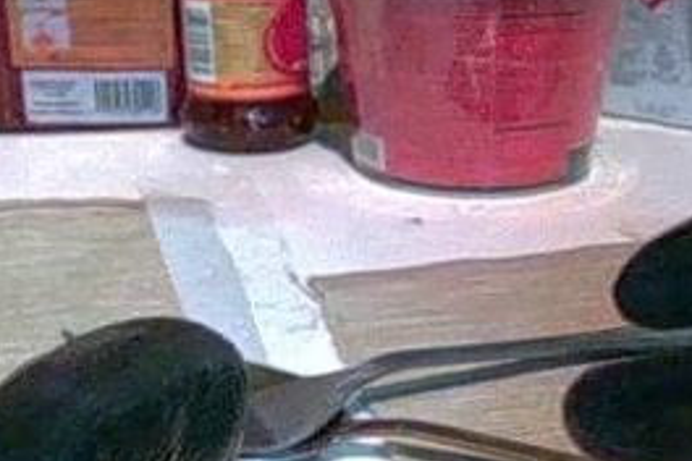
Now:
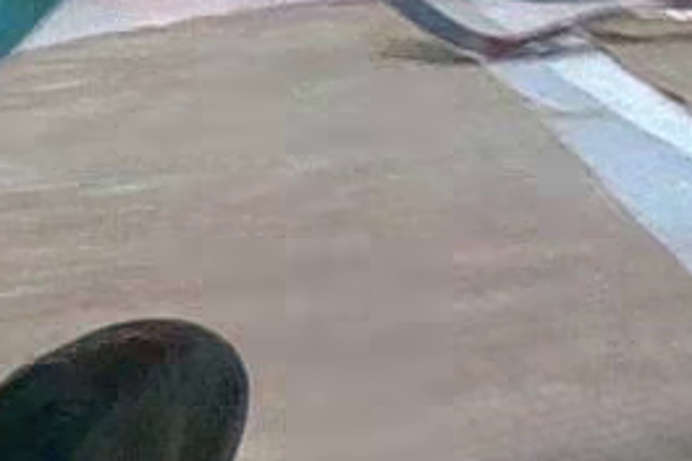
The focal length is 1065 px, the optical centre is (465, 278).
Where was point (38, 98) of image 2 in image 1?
out of view
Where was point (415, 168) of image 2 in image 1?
out of view
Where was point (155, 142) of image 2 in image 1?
out of view
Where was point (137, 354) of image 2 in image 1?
on the gripper
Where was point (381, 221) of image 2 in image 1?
out of view
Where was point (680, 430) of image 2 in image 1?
out of view
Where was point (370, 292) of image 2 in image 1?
out of view
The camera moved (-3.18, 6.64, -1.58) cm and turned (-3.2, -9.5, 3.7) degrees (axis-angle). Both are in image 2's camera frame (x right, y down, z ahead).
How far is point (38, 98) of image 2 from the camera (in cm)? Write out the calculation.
Same point in image 1: out of view, so can't triangulate
Estimated depth ≈ 33.8 cm
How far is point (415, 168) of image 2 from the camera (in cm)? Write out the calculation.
Same point in image 1: out of view, so can't triangulate
Estimated depth ≈ 24.1 cm
